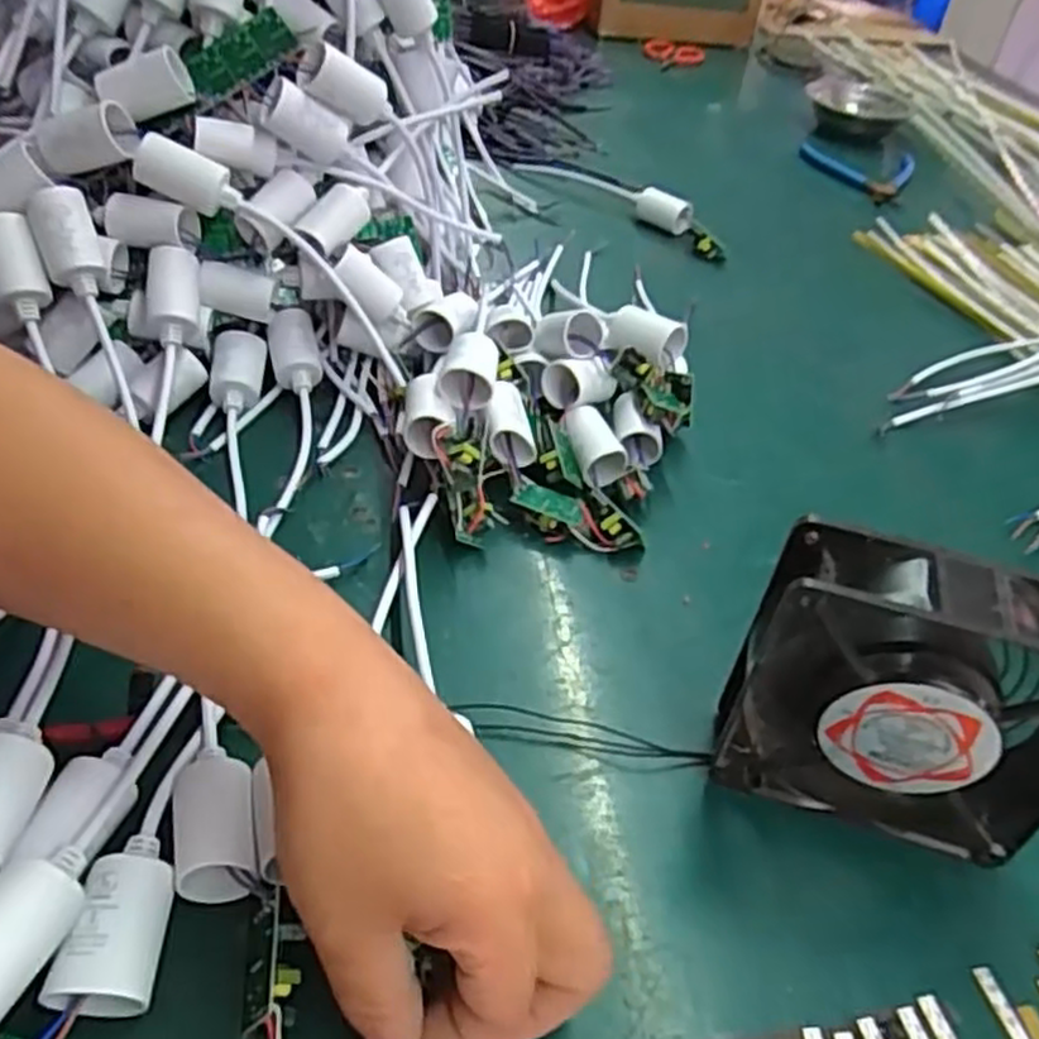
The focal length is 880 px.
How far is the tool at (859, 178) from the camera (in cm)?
93.8
